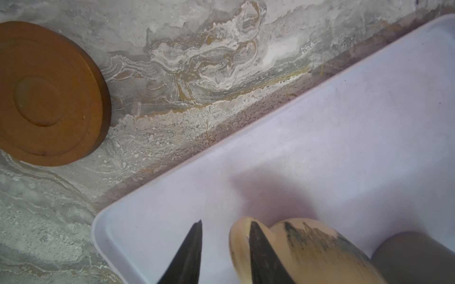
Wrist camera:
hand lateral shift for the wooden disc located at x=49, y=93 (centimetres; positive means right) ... -14.9
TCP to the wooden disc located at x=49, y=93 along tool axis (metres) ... 0.074
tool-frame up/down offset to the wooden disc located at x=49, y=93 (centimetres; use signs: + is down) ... -6.0
